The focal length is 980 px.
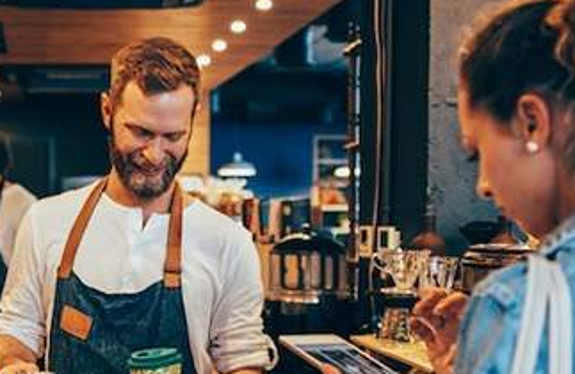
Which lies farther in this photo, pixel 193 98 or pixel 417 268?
pixel 417 268

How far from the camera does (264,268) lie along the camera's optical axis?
14.3 feet

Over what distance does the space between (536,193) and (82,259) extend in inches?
59.8

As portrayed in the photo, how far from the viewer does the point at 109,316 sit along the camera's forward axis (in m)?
2.37

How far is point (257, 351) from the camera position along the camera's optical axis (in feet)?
8.17

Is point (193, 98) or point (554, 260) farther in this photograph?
point (193, 98)

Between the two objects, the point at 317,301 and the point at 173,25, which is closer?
the point at 317,301

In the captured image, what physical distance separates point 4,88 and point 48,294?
9.16 metres

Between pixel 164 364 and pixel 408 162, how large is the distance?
236 cm

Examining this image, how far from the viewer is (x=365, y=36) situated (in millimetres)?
4520

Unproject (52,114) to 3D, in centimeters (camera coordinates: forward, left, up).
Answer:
(1309, 318, 99)

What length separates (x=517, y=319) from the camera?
986 mm

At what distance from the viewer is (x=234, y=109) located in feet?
55.4

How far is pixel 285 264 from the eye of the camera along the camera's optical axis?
3.87m

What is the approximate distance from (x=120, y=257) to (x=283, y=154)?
15522 mm

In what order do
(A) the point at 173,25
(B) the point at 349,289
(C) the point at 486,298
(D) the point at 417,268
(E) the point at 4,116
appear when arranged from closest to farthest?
(C) the point at 486,298
(D) the point at 417,268
(B) the point at 349,289
(A) the point at 173,25
(E) the point at 4,116

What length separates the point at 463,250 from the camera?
383 cm

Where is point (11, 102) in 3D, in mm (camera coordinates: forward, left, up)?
(12692, 3644, 1136)

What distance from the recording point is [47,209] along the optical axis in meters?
2.50

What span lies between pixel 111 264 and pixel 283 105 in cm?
1483

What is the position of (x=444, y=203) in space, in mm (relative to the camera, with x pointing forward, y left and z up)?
(3873, -585, -71)

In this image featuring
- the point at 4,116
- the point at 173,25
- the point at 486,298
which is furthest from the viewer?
the point at 4,116

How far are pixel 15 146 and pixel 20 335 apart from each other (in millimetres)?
10926
